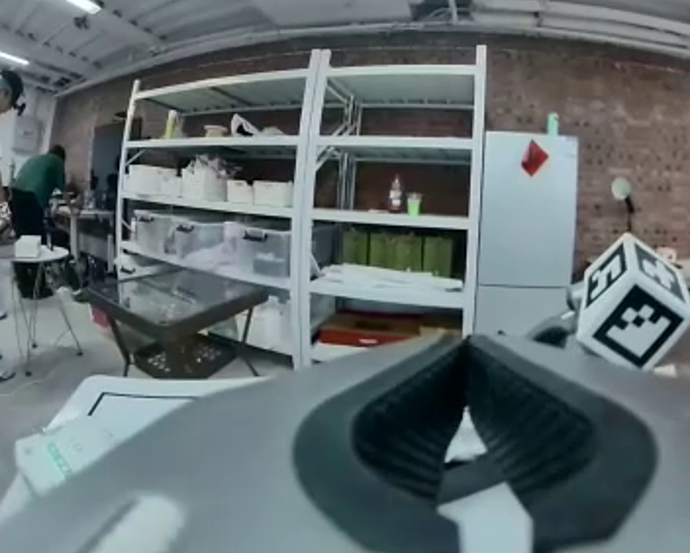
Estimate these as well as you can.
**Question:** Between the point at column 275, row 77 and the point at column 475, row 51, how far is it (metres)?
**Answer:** I'd say 1.549 metres.

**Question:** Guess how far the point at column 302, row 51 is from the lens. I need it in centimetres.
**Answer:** I'd say 233.7 centimetres.

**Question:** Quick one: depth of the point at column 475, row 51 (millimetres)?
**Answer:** Roughly 1707 millimetres.

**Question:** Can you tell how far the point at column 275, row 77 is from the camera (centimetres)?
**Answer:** The depth is 174.6 centimetres.

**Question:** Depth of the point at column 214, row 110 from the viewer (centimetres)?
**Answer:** About 279.8 centimetres.

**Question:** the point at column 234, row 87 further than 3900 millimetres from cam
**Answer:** no

